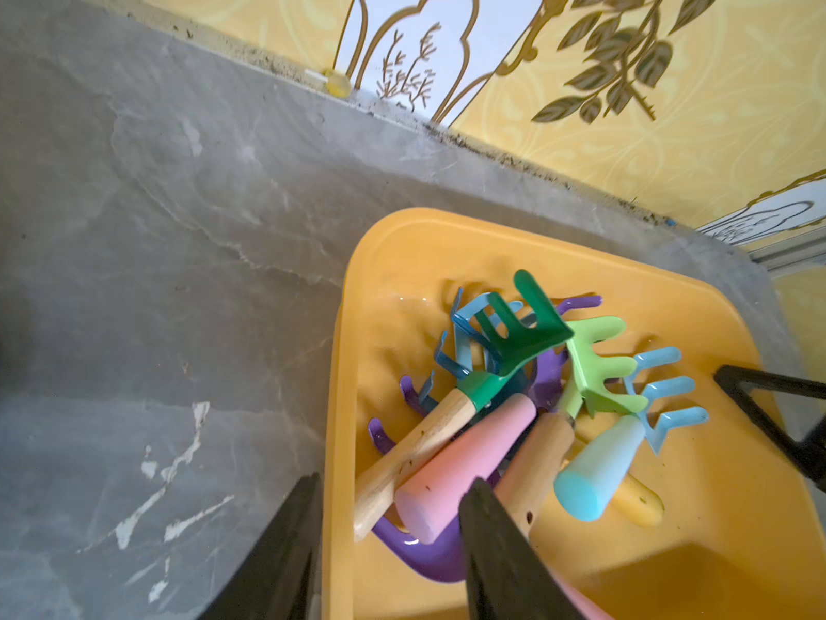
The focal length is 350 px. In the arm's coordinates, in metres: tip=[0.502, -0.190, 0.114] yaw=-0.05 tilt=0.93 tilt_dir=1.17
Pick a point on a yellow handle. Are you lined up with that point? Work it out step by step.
Yellow handle: pixel (432, 433)
Where the gripper would land, going straight down: (354, 488)
Error right in the picture ≈ 0.044 m
Error up in the picture ≈ 0.018 m
Picture right, in the arm's axes = (cos(yaw), sin(yaw)) = (cos(-0.05), sin(-0.05)) = (0.999, -0.050)
Picture up, in the arm's axes = (-sin(yaw), cos(yaw)) = (0.050, 0.999)
Move = error right * picture right + error up * picture up = 0.044 * (0.999, -0.050) + 0.018 * (0.050, 0.999) = (0.045, 0.016) m
New position = tip + move = (0.502, -0.190) + (0.045, 0.016) = (0.547, -0.174) m
Length of the move = sqrt(0.045^2 + 0.016^2) = 0.048 m
Lined up (within 0.02 m)? 0.048 >= 0.02, so no
